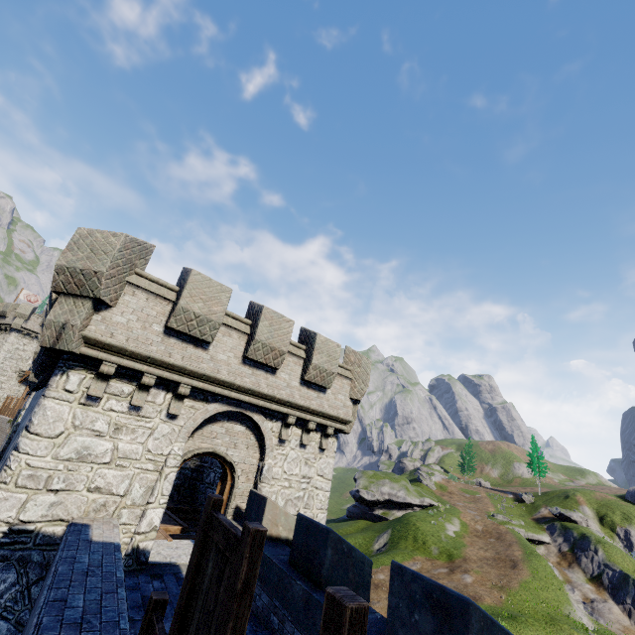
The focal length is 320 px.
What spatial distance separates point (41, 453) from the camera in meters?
7.12

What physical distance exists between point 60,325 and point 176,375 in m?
2.93

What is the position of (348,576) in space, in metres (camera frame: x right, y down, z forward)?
(0.61, 5.08, 6.21)

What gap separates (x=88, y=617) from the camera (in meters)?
3.81

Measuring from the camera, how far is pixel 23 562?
261 inches

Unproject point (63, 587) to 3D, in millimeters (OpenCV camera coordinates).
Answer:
(-3469, 3686, 4328)

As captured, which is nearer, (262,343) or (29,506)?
(29,506)

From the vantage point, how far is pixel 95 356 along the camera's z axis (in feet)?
25.5

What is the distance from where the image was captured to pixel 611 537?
46781mm

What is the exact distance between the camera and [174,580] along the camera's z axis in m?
7.54

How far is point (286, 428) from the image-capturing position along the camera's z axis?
11.4m

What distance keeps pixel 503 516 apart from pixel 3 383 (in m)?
69.2

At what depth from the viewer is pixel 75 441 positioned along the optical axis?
24.8 ft

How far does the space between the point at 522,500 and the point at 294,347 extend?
68735mm

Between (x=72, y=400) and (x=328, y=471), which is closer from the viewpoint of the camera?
(x=72, y=400)

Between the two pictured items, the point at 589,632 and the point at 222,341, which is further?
the point at 589,632

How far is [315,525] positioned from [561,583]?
43.0 meters

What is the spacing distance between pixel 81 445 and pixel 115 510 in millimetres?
1815

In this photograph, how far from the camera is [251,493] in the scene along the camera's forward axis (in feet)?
31.3

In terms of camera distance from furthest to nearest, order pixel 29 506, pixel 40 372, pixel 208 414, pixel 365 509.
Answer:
pixel 365 509 → pixel 40 372 → pixel 208 414 → pixel 29 506

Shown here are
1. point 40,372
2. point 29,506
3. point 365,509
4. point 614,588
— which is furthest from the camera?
point 365,509

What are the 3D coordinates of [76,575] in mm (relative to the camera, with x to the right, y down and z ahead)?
(-3570, 3835, 4711)

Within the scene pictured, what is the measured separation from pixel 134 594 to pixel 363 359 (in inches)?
400
